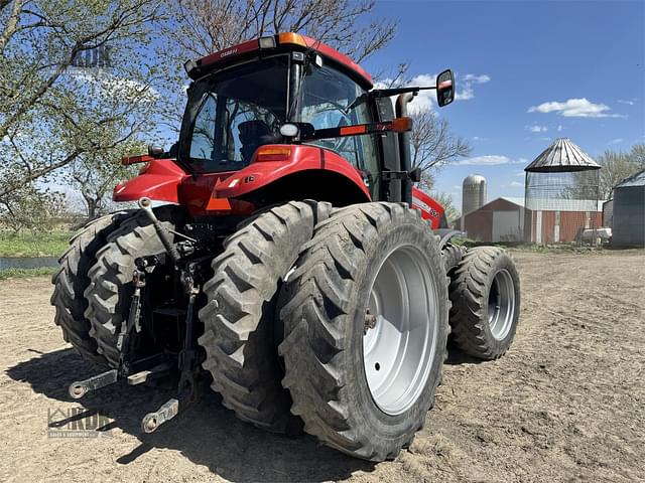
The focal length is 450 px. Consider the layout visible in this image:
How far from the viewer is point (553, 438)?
288cm

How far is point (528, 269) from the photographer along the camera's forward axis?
13.4 m

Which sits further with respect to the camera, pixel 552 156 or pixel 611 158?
pixel 611 158

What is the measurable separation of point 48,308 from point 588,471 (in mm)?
7263

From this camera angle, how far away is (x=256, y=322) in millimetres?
2330

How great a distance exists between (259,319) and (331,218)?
2.21 feet

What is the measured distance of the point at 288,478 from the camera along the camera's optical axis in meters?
2.41

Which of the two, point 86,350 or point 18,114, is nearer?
point 86,350

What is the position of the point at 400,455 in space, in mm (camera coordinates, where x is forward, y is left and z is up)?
(2666, -458, -1256)

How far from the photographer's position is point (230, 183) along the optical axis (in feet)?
8.25

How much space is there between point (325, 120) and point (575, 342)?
3847mm

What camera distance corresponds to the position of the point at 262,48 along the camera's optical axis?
10.3 ft

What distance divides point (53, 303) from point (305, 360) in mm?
2303

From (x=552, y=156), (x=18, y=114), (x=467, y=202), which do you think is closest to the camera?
(x=18, y=114)

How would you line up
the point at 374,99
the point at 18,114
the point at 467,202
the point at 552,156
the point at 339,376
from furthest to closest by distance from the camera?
1. the point at 467,202
2. the point at 552,156
3. the point at 18,114
4. the point at 374,99
5. the point at 339,376

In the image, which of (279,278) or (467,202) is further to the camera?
(467,202)

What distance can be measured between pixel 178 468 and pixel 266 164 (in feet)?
5.73

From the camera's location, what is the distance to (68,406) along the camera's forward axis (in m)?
3.28

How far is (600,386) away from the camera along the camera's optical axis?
147 inches

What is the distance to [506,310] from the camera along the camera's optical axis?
15.9ft

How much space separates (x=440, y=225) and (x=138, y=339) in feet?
11.8

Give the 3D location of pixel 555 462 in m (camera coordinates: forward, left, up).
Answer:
(2.60, -1.33, -1.27)

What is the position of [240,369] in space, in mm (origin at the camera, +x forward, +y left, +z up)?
(2275, 411, -643)
